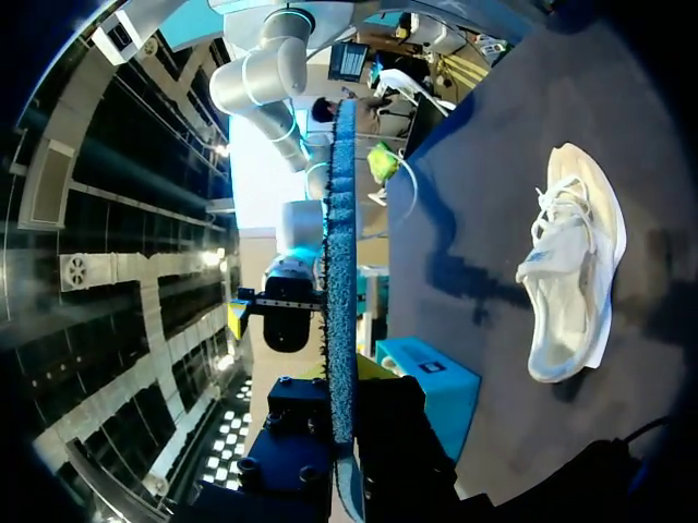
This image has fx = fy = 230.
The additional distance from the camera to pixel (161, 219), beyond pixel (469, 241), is 3.19 m.
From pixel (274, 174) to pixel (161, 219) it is 3.82 m.
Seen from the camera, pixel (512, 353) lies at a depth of 0.31 m.
